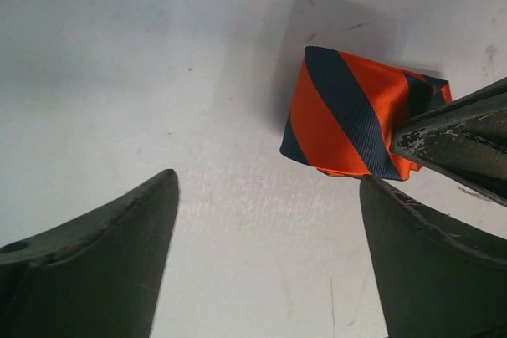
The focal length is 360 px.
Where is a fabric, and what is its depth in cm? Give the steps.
Location: (359, 95)
Edges: (349, 175), (381, 63)
Size in pixels = sqrt((381 - 349)^2 + (175 - 63)^2) = 116 px
Real size ≈ 6.1 cm
Distance = focal length * real size / size in pixels = 360 * 6.1 / 116 = 18.9 cm
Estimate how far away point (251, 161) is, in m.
0.225
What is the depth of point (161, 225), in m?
0.128
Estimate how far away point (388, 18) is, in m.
0.228
